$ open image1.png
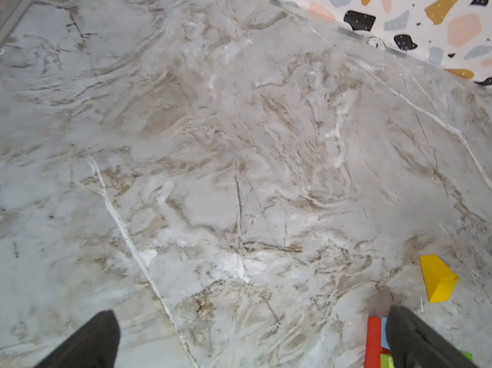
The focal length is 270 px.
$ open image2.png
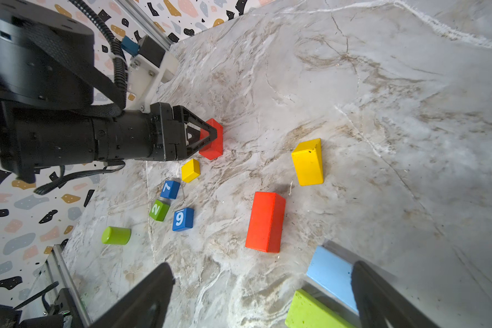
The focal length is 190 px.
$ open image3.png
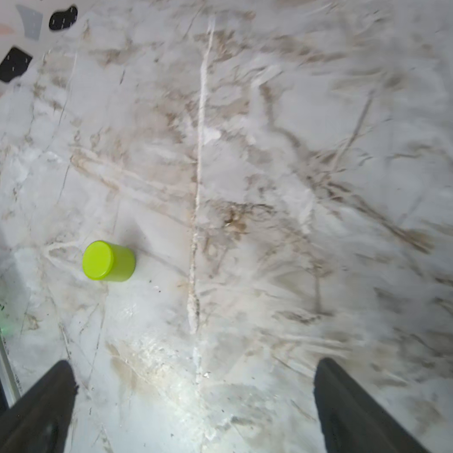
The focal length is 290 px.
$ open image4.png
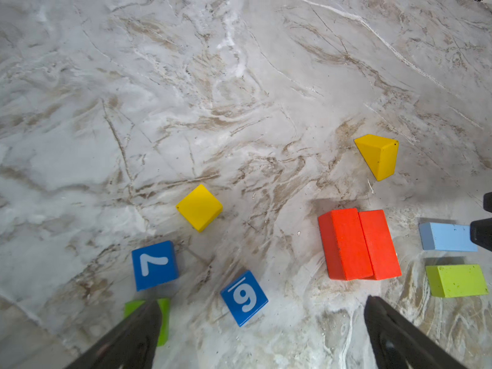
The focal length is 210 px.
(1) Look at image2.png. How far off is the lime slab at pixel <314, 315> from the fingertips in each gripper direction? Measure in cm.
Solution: right by 4.8 cm, then down by 10.0 cm, then forward by 3.1 cm
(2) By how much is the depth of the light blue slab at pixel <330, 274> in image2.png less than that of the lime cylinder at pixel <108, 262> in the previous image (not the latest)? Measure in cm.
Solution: 5.7 cm
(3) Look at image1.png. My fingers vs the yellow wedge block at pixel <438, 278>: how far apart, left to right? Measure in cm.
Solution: right by 24.4 cm
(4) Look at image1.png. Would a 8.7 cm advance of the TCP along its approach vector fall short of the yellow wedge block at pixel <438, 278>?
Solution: yep
